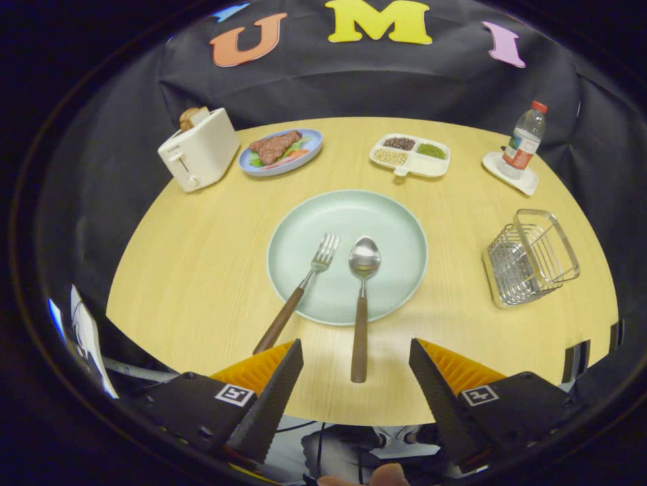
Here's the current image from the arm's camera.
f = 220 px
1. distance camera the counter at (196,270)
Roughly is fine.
roughly 316 mm
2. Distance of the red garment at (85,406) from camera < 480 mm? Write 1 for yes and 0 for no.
This photo doesn't show any red garment.
